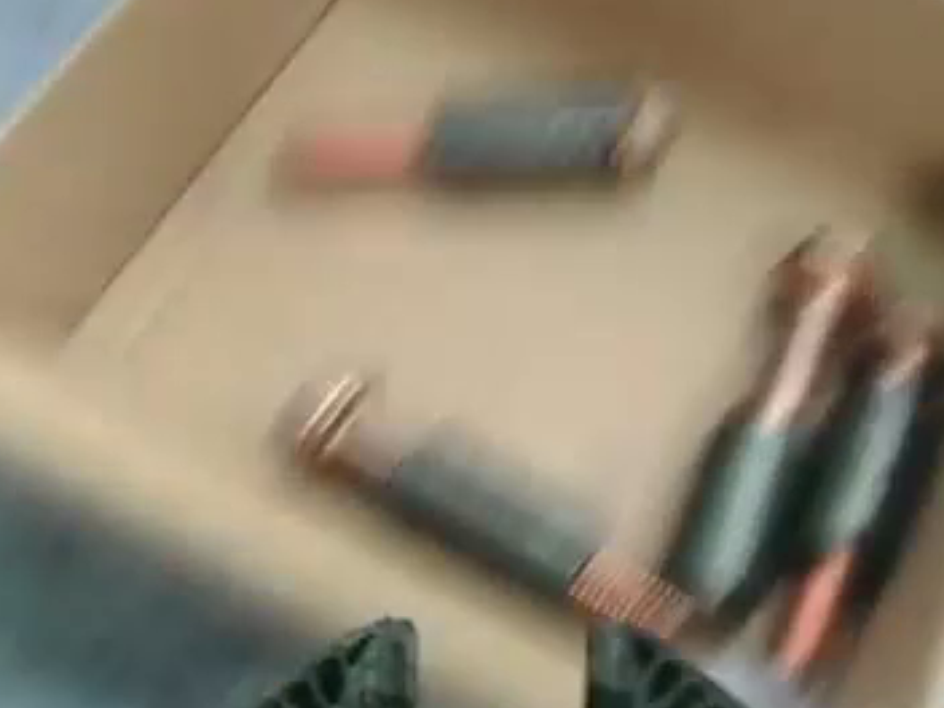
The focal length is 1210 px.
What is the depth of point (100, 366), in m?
0.218
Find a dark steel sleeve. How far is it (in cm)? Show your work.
Pixel: (449, 492)
Edge pixels: (398, 461), (579, 566)
Size in pixels = √((579 − 398)² + (566 − 461)²) = 209 px
True size ≈ 3.5 cm
Depth = focal length × true size ÷ size in pixels = 1210 × 3.5 ÷ 209 = 20.3 cm
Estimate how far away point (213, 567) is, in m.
0.207
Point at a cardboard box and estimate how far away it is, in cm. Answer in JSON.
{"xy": [108, 304], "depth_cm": 22.1}
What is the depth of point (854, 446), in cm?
20.5
